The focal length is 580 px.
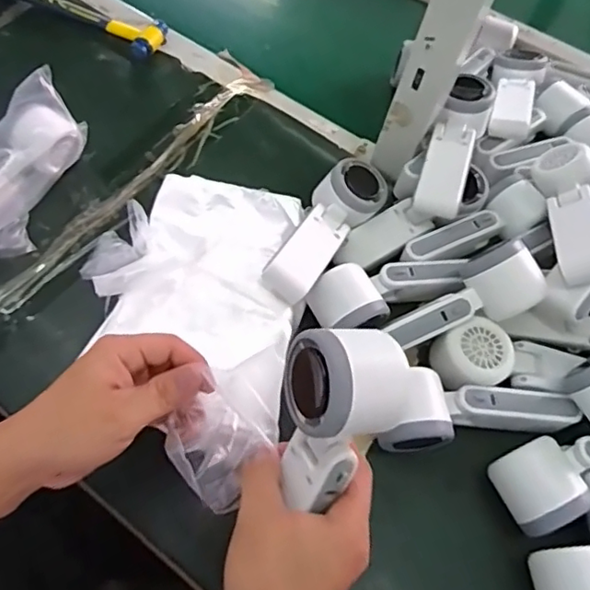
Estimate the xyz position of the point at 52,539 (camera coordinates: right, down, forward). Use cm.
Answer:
(-27.2, 26.8, 67.7)

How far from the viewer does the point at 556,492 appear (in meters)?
0.455

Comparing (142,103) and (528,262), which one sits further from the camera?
(142,103)

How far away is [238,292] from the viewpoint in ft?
1.615

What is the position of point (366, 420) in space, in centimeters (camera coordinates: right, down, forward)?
(3.9, 6.7, 33.7)

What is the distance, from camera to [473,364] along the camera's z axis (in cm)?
49.2

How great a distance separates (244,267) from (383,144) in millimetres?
207

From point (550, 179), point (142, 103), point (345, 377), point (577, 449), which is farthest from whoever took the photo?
point (142, 103)

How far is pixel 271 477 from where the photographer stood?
0.366 m

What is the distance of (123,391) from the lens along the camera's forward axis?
36.3 cm

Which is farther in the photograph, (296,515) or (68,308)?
(68,308)

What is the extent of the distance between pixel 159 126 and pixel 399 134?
10.26 inches

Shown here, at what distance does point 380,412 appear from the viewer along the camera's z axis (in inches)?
13.36

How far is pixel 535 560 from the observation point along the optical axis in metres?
0.455

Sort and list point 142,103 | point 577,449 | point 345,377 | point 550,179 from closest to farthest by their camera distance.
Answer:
point 345,377, point 577,449, point 550,179, point 142,103

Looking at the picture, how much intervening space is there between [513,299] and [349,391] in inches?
9.24

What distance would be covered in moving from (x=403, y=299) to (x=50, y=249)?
33.4 cm

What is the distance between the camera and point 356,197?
0.540 m

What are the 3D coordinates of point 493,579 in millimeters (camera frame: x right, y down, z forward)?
(145, 204, 468)

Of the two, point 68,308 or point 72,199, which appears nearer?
point 68,308

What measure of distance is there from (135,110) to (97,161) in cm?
7.9

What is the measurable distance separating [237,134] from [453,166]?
0.232 meters

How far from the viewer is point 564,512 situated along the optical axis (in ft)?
1.479
